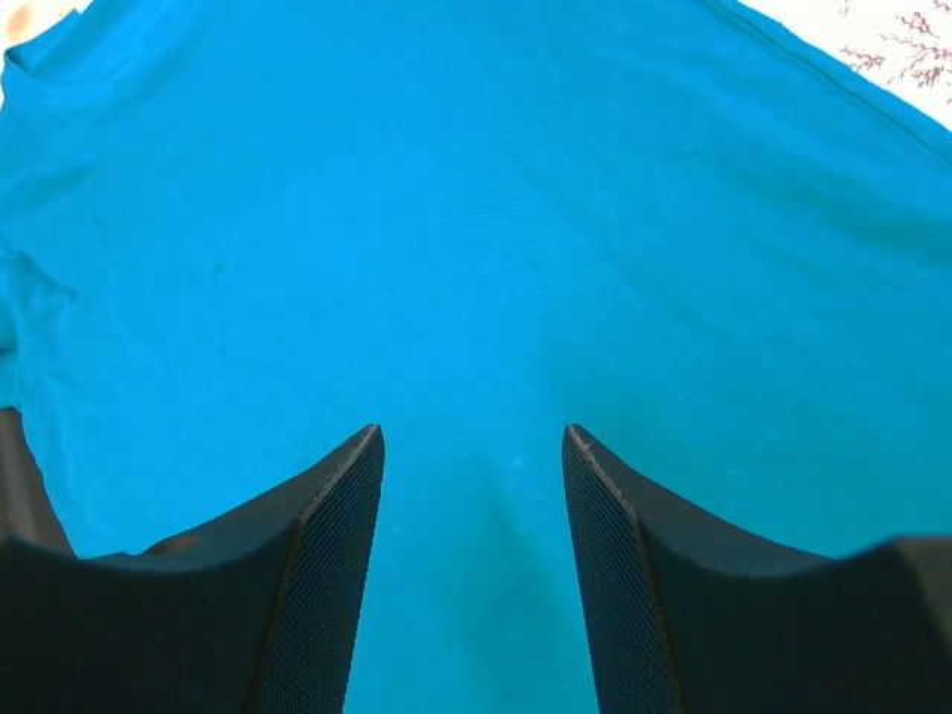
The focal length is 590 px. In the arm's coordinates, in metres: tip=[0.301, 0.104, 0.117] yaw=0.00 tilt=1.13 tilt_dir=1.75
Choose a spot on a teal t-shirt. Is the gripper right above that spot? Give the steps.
Teal t-shirt: at (470, 226)
Going straight down, the gripper lands at: (557, 461)
Error right in the image ≈ -0.039 m
Error up in the image ≈ 0.111 m
Image right, in the arm's axes = (cos(yaw), sin(yaw)) = (cos(0.00), sin(0.00)) = (1.000, 0.000)
Image up, in the arm's axes = (-sin(yaw), cos(yaw)) = (0.000, 1.000)
Move = error right * image right + error up * image up = -0.039 * (1.000, 0.000) + 0.111 * (0.000, 1.000) = (-0.039, 0.111) m
New position = tip + move = (0.301, 0.104) + (-0.039, 0.111) = (0.262, 0.215) m
Length of the move = sqrt((-0.039)^2 + 0.111^2) = 0.118 m
Lined up (within 0.02 m)? 0.118 >= 0.02, so no
